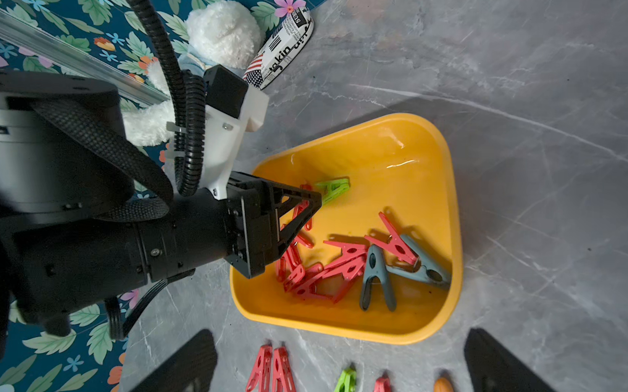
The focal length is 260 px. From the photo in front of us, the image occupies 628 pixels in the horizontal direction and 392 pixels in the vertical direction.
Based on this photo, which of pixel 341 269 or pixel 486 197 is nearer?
pixel 486 197

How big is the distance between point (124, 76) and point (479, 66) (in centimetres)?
78.5

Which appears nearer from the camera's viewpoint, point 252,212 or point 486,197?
point 252,212

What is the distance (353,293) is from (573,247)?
0.18 m

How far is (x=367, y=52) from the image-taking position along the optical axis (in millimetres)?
332

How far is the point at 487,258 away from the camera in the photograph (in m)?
0.20

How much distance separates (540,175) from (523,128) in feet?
0.13

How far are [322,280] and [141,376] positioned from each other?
458mm

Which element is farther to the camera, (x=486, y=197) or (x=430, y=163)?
(x=430, y=163)

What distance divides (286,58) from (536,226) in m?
0.40

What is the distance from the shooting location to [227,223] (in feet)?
0.62

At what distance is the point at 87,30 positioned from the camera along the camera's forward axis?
56.3 centimetres

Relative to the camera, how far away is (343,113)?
0.33 metres

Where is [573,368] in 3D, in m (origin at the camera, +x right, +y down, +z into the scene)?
(0.171, 0.106, 0.155)

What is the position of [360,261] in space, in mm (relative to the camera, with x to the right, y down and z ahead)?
(48, 61, 253)

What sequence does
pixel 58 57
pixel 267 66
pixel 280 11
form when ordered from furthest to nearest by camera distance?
1. pixel 58 57
2. pixel 280 11
3. pixel 267 66

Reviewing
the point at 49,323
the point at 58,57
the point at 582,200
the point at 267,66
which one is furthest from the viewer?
the point at 58,57

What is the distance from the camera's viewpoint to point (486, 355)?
0.242 feet

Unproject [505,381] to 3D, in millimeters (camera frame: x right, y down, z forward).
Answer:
(51, 46, 64)

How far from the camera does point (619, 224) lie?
6.15 inches

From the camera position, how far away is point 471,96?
23.6cm

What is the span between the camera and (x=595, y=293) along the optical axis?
0.513ft

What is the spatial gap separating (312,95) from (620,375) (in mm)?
388
